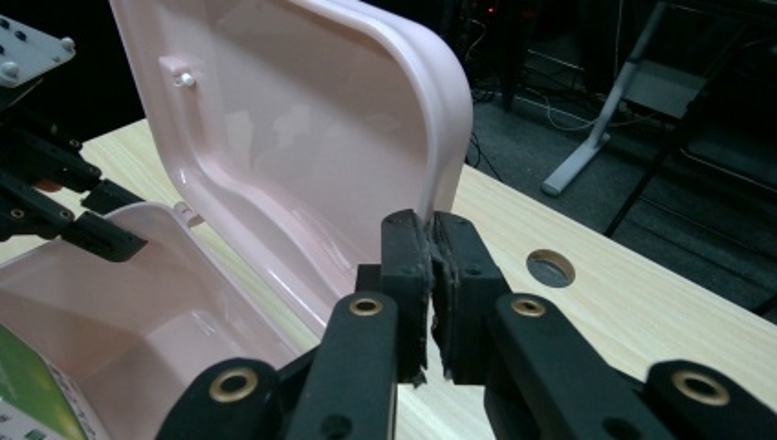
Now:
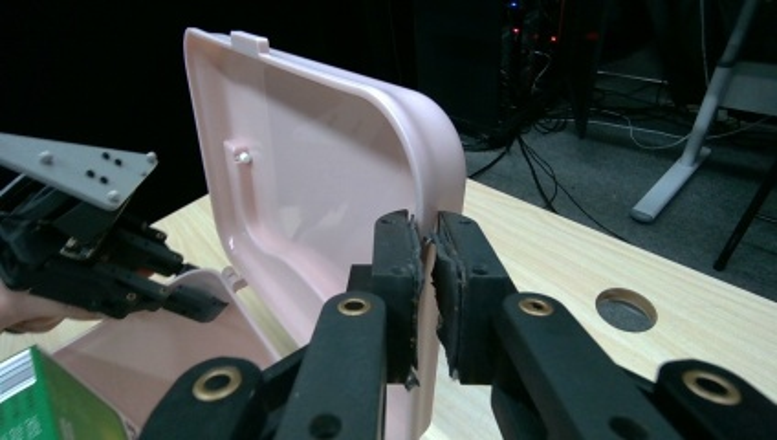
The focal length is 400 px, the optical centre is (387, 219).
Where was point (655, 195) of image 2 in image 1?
[562, 171]
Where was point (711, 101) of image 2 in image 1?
[617, 93]
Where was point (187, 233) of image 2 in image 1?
[105, 168]
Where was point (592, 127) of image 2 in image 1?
[517, 103]
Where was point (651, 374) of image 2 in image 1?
hidden
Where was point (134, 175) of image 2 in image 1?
moved
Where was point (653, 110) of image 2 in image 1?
[568, 94]
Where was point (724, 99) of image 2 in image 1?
[627, 92]
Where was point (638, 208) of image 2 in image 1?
[548, 182]
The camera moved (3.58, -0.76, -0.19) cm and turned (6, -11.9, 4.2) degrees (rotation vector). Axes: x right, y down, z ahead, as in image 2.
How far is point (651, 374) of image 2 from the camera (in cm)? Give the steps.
In image 1: hidden, so can't triangulate
Depth ≈ 31.6 cm
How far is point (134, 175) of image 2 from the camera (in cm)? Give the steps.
In image 1: it moved, so can't triangulate
Depth ≈ 24.1 cm
